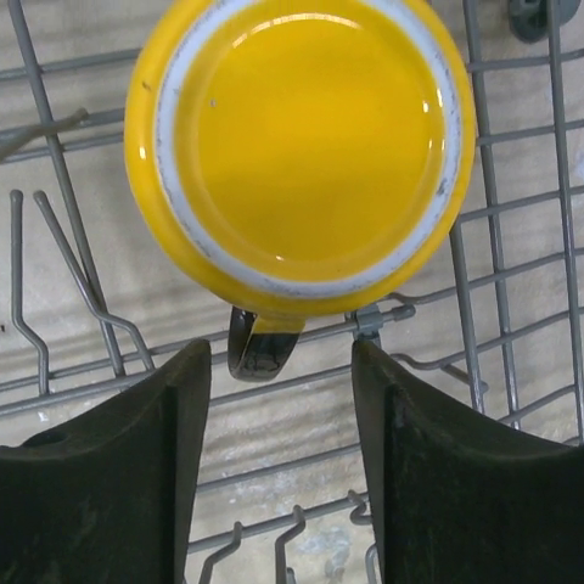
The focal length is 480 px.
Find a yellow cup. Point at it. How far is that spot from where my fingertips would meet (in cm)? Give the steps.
Where the fingertips would meet: at (280, 349), depth ≈ 15.0 cm
Yellow cup: at (301, 146), depth ≈ 10.8 cm
Forward = object depth − fingertip depth = 10.8 − 15.0 = -4.2 cm
Right of the fingertips ≈ 0.5 cm
Down from the fingertips ≈ -5.0 cm
Total distance = √(forward² + right² + down²) = √((-4.2)² + 0.5² + (-5.0)²) = 6.5 cm
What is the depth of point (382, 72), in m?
0.108
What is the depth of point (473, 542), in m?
0.060
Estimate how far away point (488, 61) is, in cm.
21.7
